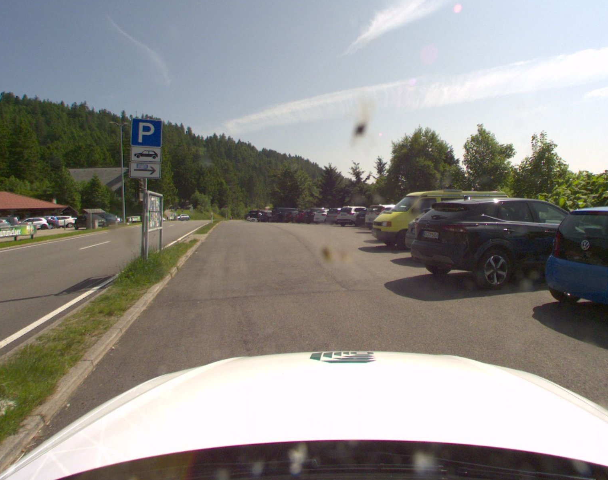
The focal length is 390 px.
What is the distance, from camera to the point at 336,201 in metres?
51.8

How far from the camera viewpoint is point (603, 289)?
14.9ft

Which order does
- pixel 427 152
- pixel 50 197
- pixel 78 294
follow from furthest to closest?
1. pixel 50 197
2. pixel 427 152
3. pixel 78 294

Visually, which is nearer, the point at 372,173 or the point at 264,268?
the point at 264,268

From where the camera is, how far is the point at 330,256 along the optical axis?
37.2ft

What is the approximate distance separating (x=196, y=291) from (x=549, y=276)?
5.88 meters

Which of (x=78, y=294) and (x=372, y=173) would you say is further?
(x=372, y=173)

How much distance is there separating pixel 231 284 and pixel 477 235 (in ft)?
15.5

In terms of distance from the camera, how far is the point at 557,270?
5.29 meters

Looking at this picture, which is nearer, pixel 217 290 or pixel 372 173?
pixel 217 290

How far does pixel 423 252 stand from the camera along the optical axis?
282 inches

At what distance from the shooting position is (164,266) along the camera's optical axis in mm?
8846

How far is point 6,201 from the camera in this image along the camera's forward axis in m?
66.2

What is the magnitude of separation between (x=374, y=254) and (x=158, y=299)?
21.7ft

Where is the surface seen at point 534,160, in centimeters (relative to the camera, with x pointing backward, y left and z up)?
(-1841, -1163, 395)

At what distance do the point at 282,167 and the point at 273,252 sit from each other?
4768cm

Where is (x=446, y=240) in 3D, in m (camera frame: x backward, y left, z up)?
(-6.86, -2.59, 0.00)

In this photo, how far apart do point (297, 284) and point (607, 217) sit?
523 centimetres

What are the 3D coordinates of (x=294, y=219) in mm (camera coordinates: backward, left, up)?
(-46449, 1040, 2517)

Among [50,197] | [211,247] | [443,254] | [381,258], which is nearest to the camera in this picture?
[443,254]

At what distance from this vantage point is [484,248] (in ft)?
21.2

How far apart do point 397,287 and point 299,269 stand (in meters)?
2.96

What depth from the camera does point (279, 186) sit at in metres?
67.7
